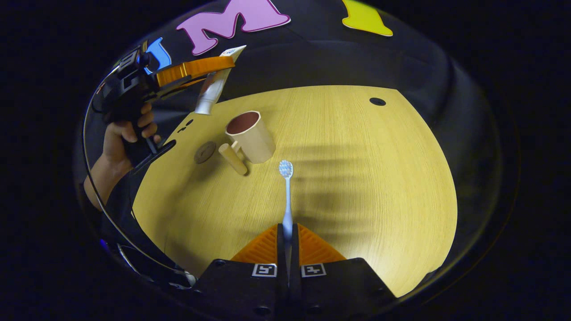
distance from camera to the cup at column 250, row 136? Approximately 25.1 cm
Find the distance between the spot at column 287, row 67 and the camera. Approximately 37.5 cm
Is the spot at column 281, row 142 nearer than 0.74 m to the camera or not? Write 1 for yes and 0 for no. 1
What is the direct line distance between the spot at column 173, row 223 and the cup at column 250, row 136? Approximately 35.7 cm
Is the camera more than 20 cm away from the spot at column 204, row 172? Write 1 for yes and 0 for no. 1
